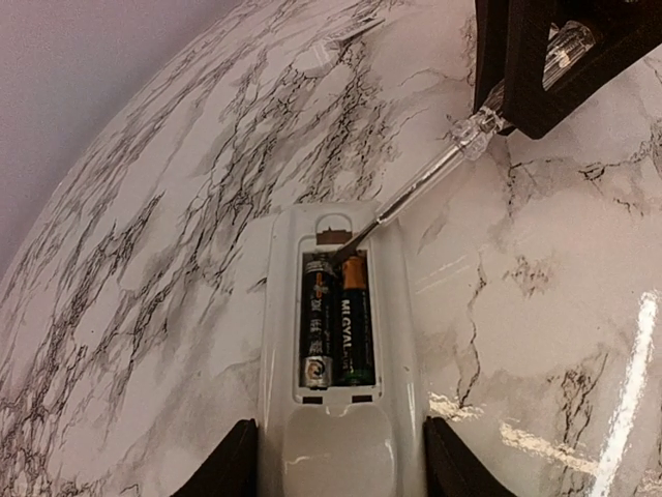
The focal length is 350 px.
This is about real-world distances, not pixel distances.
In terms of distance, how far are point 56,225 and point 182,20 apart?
1.400 feet

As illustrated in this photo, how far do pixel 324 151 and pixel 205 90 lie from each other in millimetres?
210

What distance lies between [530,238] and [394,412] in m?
0.081

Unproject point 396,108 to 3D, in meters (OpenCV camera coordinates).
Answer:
(0.034, -0.083, 0.184)

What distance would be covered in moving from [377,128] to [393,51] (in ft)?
0.295

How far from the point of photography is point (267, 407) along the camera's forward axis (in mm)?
90

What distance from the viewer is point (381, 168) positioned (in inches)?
6.43

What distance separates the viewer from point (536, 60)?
80 millimetres

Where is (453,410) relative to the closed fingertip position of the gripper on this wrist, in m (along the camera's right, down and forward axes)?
(0.036, -0.004, 0.006)

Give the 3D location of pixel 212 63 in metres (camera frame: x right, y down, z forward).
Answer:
(-0.149, -0.229, 0.356)

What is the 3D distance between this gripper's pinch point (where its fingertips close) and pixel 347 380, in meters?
0.018

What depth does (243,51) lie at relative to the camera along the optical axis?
13.19 inches

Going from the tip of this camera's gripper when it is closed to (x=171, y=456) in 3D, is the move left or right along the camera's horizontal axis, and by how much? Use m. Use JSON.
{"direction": "left", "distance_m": 0.074}

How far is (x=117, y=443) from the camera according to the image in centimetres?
13.7

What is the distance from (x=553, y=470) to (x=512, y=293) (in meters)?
0.062

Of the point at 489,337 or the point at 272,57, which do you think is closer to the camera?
the point at 489,337

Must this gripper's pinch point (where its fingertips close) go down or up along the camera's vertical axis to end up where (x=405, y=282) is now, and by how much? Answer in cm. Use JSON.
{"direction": "up", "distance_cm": 4.5}

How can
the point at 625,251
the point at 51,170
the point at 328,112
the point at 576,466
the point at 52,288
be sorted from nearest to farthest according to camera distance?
the point at 576,466 < the point at 625,251 < the point at 328,112 < the point at 52,288 < the point at 51,170

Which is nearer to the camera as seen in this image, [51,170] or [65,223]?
[65,223]

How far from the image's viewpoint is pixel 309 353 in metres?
0.098

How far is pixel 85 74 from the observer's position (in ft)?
1.291

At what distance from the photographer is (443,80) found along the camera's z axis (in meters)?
0.184

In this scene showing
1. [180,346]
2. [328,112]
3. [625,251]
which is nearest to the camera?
[625,251]

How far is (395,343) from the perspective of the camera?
100 millimetres

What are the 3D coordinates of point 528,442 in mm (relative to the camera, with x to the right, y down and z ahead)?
(58, 57, 85)

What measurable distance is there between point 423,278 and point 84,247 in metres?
0.281

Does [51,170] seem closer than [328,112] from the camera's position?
No
